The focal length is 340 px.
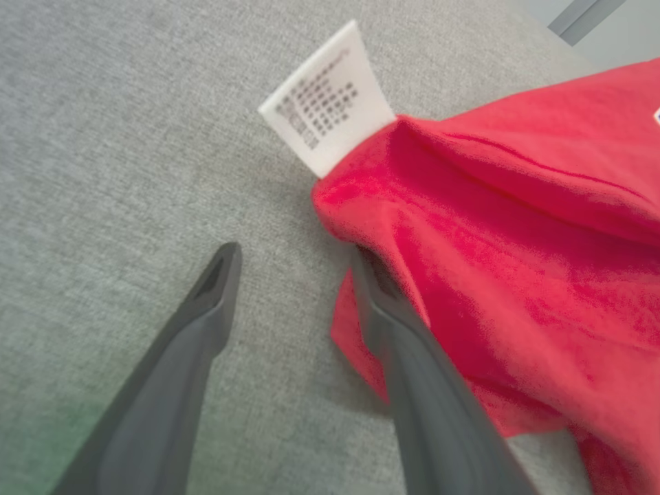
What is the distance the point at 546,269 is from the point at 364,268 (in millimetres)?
81

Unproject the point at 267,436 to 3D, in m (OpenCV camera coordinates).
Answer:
(-0.017, 0.051, 0.089)

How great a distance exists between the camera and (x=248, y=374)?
9.1 centimetres

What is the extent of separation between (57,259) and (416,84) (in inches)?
6.27

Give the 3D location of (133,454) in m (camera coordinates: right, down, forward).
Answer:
(-0.032, 0.034, 0.051)

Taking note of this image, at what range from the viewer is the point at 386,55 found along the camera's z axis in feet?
0.521

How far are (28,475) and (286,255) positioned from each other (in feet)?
0.273

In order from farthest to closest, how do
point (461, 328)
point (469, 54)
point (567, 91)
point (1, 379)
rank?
point (469, 54), point (567, 91), point (461, 328), point (1, 379)

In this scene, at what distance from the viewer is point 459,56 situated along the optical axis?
0.190m

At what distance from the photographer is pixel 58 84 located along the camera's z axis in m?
0.088

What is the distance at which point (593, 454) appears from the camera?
0.425 ft

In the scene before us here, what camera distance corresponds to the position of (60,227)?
0.079m

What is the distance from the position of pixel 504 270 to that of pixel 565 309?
0.085ft

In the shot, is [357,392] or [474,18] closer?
[357,392]

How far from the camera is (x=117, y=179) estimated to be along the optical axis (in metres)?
0.088

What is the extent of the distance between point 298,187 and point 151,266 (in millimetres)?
53

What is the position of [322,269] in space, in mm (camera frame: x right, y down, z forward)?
(-3, 7, 108)

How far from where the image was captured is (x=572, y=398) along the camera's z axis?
0.336 feet

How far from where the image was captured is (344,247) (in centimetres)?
11.4

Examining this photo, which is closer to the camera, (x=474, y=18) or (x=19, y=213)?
(x=19, y=213)

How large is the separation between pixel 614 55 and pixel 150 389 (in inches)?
35.50

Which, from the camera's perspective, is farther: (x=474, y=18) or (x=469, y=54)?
(x=474, y=18)

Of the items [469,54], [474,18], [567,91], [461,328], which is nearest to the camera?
[461,328]
